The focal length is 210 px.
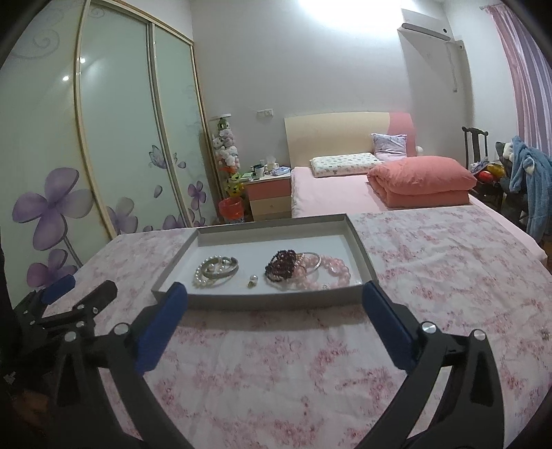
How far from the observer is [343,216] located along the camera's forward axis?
40.9cm

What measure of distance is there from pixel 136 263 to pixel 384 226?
1.847ft

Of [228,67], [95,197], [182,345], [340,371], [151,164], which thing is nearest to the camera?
[340,371]

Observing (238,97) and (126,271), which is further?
(238,97)

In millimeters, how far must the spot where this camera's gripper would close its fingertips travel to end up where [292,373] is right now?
125

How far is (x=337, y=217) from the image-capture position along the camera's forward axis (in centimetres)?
41.1

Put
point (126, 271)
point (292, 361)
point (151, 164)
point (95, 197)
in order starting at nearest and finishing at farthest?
1. point (292, 361)
2. point (126, 271)
3. point (95, 197)
4. point (151, 164)

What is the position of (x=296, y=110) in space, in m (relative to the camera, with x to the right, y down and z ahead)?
(0.227, -1.213, 2.001)

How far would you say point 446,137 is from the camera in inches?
72.58

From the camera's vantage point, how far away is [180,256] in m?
0.373

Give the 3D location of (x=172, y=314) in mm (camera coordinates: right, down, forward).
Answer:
(-49, 43, 87)

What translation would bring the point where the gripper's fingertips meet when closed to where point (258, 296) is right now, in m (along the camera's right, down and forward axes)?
(-0.021, 0.050, 0.118)

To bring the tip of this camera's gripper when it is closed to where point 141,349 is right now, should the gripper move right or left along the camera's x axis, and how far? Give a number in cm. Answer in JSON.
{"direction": "left", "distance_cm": 5.1}

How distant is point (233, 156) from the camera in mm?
2109

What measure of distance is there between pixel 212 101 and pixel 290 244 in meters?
2.259

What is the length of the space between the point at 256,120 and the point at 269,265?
2.126 m

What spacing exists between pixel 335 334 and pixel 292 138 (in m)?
2.135

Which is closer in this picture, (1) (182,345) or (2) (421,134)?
(1) (182,345)

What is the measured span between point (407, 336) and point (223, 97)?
2.483 meters

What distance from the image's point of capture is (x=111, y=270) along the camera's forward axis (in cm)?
39.9

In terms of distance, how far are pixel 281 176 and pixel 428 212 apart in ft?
5.502

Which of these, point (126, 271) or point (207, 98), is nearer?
point (126, 271)

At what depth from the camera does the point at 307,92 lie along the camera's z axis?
1902 millimetres

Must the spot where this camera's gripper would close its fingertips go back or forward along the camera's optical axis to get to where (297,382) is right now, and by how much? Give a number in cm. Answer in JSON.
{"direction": "forward", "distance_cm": 3.8}

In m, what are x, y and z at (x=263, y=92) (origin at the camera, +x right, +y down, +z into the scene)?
(-0.123, -1.410, 1.941)

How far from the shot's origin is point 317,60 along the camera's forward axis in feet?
5.645

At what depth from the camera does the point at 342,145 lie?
2043 millimetres
